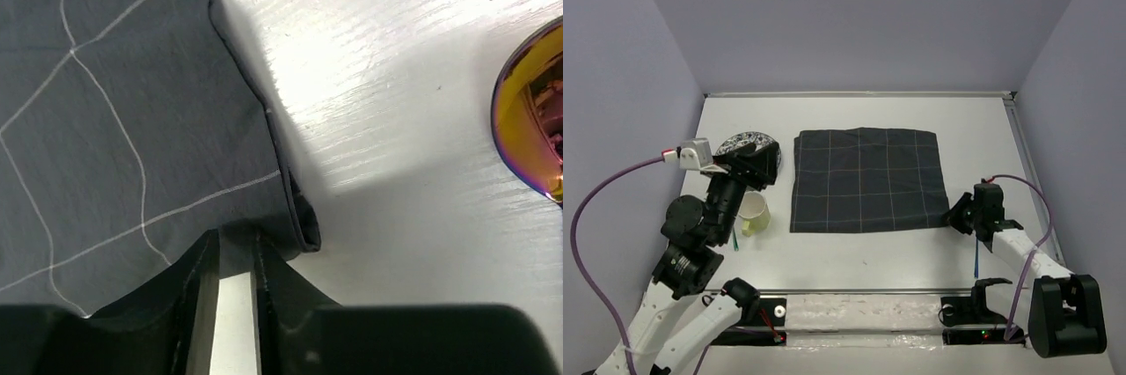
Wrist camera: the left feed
Measured at the fingertips, my distance to the iridescent spoon bowl at (531, 114) is 10 cm.
